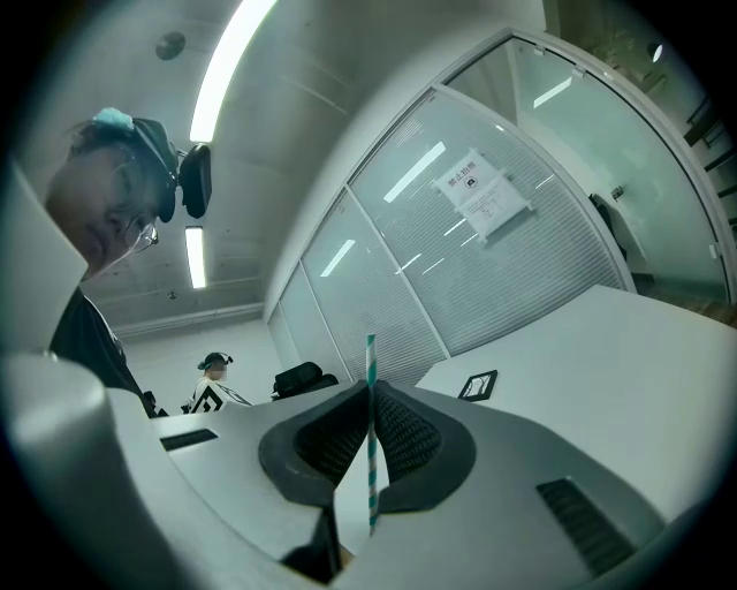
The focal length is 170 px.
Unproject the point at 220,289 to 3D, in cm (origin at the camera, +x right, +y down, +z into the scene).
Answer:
(-287.7, -8.3, 269.4)

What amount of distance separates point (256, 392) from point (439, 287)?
338.5cm

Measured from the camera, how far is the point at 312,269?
1888mm

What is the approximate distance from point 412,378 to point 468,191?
1.289 meters

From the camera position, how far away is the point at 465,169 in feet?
2.631

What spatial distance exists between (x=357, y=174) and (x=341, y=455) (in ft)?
5.483

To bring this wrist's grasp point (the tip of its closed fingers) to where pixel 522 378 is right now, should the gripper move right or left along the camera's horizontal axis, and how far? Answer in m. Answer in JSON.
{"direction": "right", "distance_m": 0.443}

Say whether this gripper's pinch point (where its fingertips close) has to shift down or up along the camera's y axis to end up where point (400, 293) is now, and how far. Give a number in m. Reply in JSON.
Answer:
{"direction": "up", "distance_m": 0.059}

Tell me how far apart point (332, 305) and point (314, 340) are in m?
0.626

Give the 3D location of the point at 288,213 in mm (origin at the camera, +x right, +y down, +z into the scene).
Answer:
(-1134, -1092, 2108)

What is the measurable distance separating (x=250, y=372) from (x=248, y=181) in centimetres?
311.8

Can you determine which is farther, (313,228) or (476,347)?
(313,228)

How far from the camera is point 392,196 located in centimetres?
114.5

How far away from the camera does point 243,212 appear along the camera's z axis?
2142 millimetres

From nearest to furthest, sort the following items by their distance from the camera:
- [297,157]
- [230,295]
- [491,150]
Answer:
[491,150] < [297,157] < [230,295]

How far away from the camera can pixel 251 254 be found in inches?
109.73

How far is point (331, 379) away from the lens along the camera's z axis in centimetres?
122.1

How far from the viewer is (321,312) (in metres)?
1.858

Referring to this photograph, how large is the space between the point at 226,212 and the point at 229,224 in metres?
0.210

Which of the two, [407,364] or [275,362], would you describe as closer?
[407,364]

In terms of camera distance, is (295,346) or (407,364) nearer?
(407,364)

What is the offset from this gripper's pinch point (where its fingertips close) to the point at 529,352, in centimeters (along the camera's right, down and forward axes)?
(56.6, 15.3, 37.1)

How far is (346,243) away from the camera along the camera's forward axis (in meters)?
1.497

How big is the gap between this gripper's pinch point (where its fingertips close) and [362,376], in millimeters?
1651

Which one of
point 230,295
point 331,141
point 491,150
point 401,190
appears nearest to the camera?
point 491,150

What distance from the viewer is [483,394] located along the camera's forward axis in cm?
42.9

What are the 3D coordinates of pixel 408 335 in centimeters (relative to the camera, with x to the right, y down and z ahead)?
(25.6, 29.5, 119.8)
